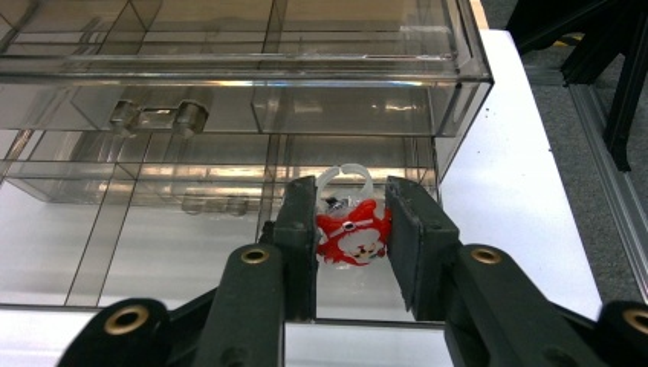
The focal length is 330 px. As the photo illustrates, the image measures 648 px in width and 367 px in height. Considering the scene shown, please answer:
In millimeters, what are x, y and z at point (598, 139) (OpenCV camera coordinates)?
(812, -128, 974)

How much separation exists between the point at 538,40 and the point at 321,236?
4.193 ft

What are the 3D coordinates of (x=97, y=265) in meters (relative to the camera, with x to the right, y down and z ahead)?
(-0.128, 0.046, 0.186)

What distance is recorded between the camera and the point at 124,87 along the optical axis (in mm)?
119

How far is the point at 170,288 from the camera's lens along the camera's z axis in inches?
7.01

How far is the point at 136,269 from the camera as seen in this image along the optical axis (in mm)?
184

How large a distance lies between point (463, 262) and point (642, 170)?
1.207 m

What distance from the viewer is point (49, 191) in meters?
0.194

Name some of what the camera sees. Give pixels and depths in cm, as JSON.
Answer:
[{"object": "small red-and-white Santa charm", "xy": [350, 236], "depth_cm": 9.1}]

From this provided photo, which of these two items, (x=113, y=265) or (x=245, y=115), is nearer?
(x=245, y=115)

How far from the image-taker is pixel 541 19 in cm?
104.8

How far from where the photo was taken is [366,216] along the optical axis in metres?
0.091

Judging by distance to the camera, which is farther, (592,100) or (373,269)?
(592,100)

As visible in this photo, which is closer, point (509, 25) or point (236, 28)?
point (236, 28)

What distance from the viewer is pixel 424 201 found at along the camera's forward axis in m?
0.087

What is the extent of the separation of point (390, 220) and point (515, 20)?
1294 millimetres

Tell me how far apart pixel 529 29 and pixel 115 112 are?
1.308 m

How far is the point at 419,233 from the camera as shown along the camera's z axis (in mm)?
75
